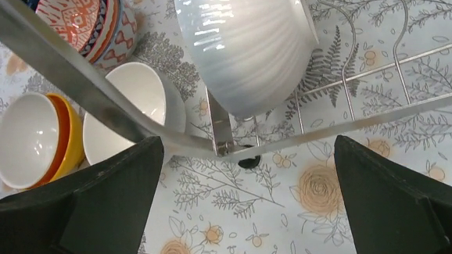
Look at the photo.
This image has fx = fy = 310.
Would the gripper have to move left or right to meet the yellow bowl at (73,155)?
Left
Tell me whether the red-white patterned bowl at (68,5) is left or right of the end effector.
Left
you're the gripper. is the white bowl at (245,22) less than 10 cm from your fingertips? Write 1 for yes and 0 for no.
1
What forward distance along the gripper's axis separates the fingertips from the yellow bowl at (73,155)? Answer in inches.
4.2 in
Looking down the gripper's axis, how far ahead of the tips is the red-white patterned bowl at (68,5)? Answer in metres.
0.269 m
